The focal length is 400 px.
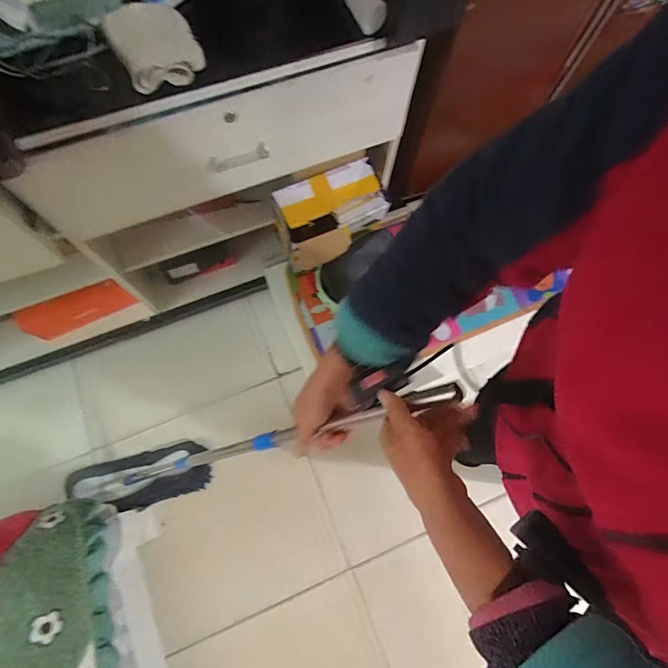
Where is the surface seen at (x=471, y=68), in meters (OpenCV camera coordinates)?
(0.353, -0.681, 1.034)

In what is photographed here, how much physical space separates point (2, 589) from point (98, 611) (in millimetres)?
160

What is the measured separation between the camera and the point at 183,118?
637 millimetres

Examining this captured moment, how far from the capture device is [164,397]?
4.247 feet

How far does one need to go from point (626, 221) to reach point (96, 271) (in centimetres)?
101.8

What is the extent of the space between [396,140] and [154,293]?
2.661 feet

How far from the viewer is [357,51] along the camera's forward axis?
65.3 cm

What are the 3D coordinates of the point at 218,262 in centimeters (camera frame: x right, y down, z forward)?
(-34.9, -21.5, 121.8)

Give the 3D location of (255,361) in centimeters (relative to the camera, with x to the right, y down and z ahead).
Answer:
(-26.0, 9.1, 132.8)

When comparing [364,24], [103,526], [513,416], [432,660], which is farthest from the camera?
[432,660]

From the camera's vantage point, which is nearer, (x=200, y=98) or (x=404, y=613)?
(x=200, y=98)

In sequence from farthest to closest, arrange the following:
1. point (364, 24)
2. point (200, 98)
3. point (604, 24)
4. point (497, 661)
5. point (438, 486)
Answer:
point (604, 24) > point (364, 24) > point (200, 98) > point (438, 486) > point (497, 661)

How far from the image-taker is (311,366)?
1.29 metres

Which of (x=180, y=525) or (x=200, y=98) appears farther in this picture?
(x=180, y=525)

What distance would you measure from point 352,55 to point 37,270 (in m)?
0.70

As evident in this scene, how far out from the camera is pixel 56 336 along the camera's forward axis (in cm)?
119.7

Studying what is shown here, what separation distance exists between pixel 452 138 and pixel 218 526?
4.632 ft

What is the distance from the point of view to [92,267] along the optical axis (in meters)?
0.91

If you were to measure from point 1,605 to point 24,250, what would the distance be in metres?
0.60

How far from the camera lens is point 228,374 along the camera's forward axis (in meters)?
1.33

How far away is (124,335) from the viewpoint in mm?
1247

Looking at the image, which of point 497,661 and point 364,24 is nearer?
point 497,661

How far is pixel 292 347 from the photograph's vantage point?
4.307 ft
